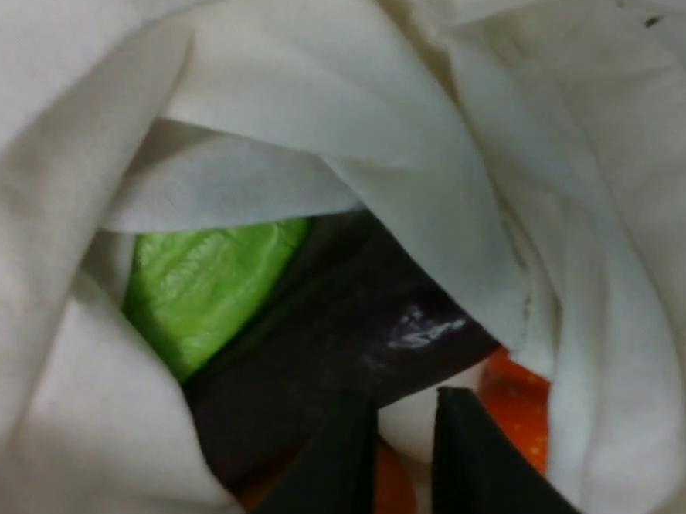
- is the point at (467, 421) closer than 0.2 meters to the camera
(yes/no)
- yes
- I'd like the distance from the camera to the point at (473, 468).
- 8.7 centimeters
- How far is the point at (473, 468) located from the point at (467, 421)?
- 1.3 centimeters
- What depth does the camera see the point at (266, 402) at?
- 20.9 centimeters
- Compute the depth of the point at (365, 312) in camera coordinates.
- 19.8 centimeters
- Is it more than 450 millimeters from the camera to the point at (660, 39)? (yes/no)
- no
